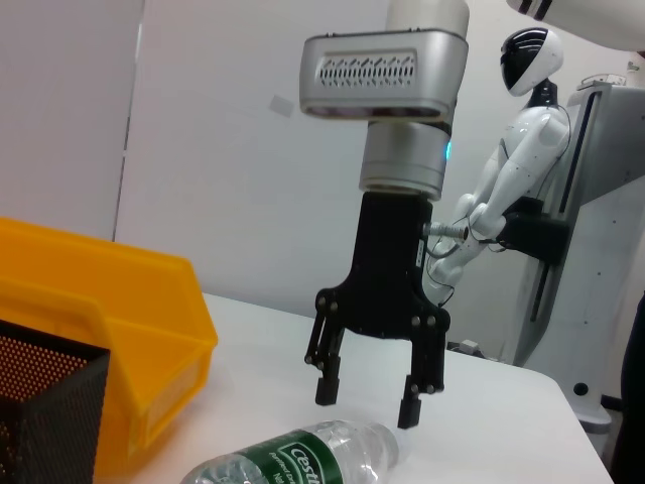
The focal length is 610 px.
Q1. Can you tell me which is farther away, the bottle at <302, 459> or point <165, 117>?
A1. point <165, 117>

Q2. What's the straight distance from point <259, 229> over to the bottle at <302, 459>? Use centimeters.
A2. approx. 50.2 centimeters

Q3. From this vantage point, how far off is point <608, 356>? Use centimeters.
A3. approx. 196.2 centimeters

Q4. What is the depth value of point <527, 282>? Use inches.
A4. approx. 80.5 inches

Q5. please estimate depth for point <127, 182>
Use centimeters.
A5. approx. 83.1 centimeters

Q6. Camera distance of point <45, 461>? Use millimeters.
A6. approx. 281 millimeters

